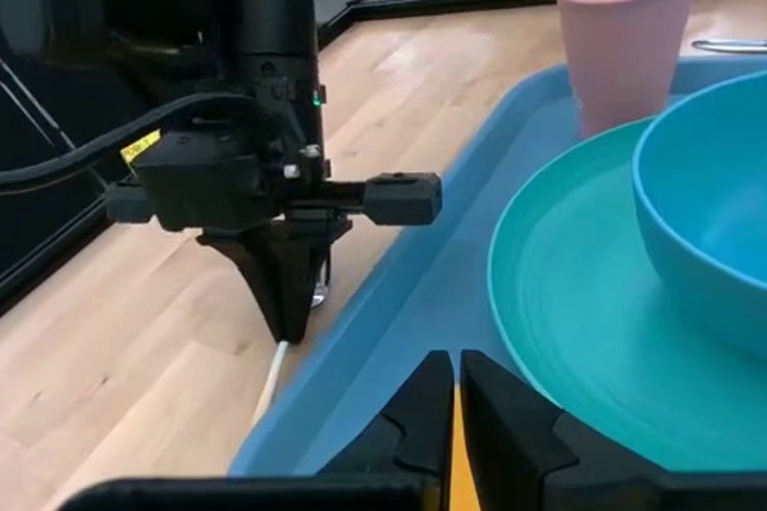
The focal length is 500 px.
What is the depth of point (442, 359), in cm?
10.2
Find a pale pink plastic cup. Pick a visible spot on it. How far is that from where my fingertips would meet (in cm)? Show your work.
Where the fingertips would meet: at (449, 366), depth ≈ 11.0 cm
Pale pink plastic cup: at (621, 32), depth ≈ 28.3 cm
Ahead = object depth - fingertip depth = 28.3 - 11.0 = 17.3 cm
Right of the fingertips ≈ 11.6 cm
Down from the fingertips ≈ -16.2 cm
Straight-line distance = √(ahead² + right² + down²) = √(17.3² + 11.6² + (-16.2)²) = 26.4 cm
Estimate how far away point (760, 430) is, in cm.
20.2
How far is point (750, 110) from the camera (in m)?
0.241
